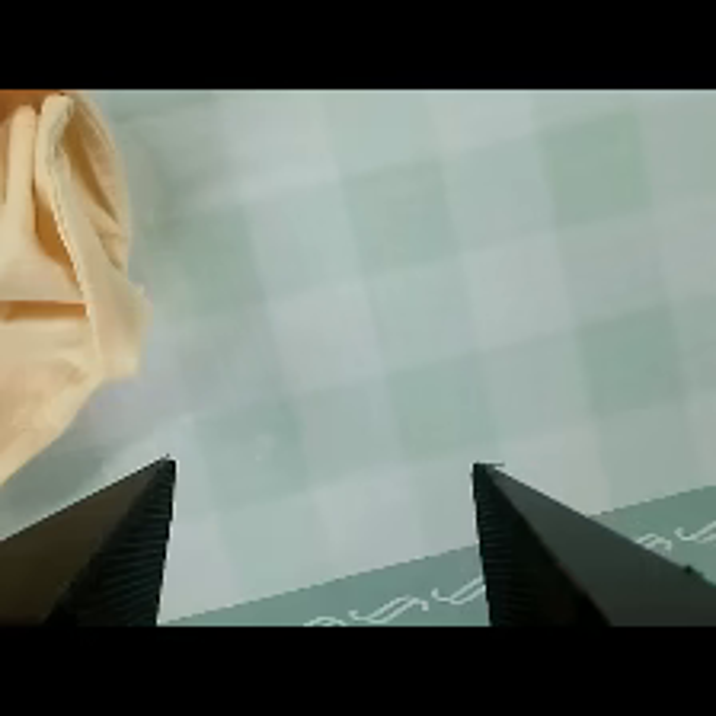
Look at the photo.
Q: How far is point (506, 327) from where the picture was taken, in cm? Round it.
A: 30
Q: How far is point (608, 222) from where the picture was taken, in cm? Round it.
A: 30
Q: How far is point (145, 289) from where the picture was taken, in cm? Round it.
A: 29
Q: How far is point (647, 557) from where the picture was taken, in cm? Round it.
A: 8
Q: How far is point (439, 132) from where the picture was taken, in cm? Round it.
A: 29
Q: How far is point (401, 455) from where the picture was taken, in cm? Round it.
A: 31
